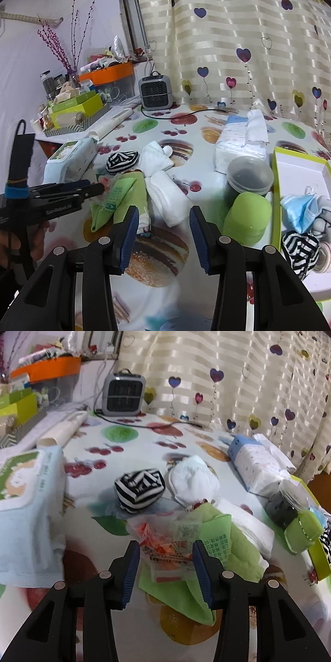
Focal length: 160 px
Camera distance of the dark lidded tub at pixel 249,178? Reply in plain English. Around 18.5 centimeters.
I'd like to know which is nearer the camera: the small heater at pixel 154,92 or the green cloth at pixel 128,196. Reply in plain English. Pretty sure it's the green cloth.
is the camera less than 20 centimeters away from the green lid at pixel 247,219 yes
